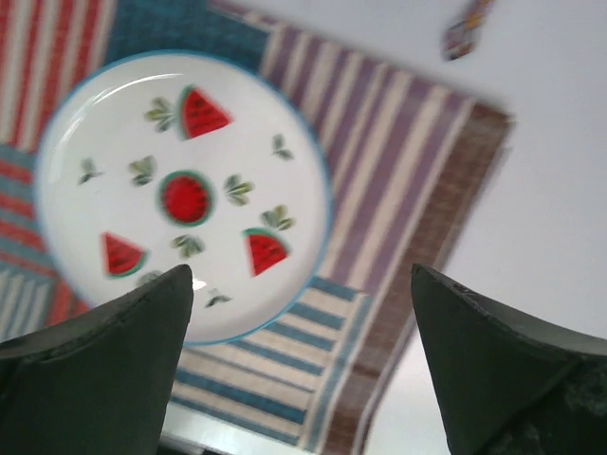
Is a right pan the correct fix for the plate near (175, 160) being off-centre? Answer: no
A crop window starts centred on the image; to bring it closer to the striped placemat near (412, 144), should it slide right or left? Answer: right
